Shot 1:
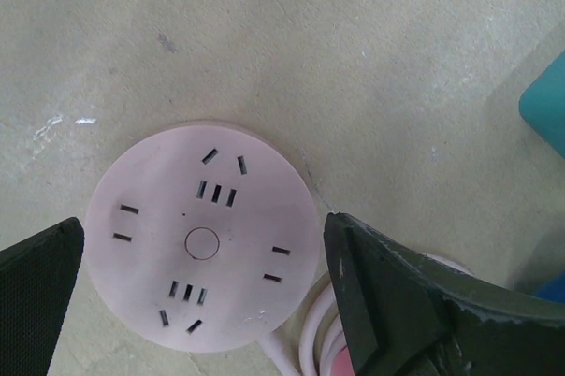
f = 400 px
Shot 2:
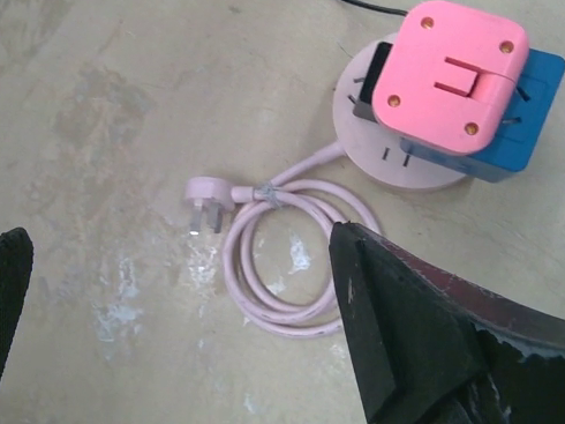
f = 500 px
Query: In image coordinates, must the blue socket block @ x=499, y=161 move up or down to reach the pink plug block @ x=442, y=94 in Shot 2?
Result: Up
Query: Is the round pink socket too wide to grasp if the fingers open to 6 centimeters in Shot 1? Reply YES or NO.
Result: YES
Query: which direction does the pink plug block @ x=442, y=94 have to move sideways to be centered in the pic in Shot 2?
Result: Left
